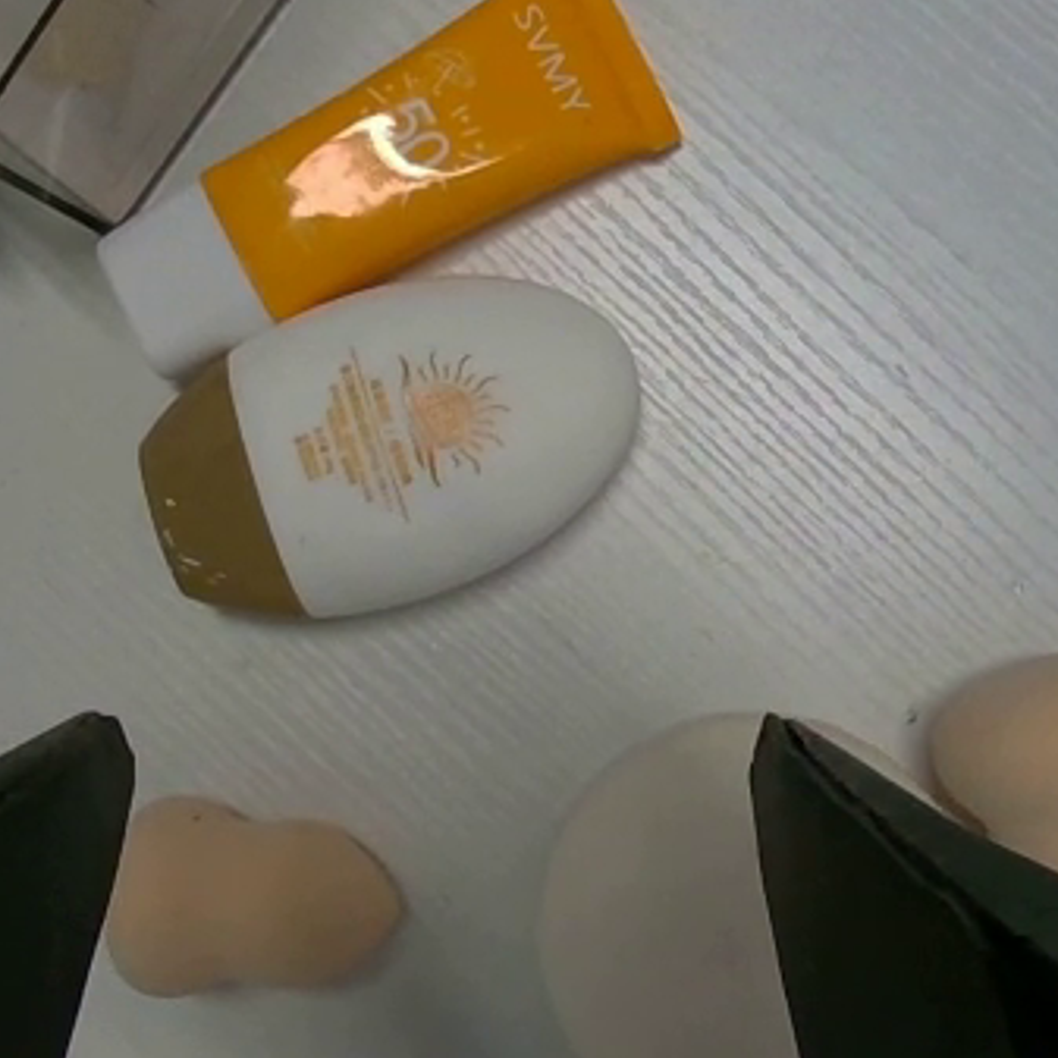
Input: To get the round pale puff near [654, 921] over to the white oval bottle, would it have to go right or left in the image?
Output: left
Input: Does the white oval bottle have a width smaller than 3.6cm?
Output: nope
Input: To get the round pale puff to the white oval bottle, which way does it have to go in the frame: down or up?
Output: up
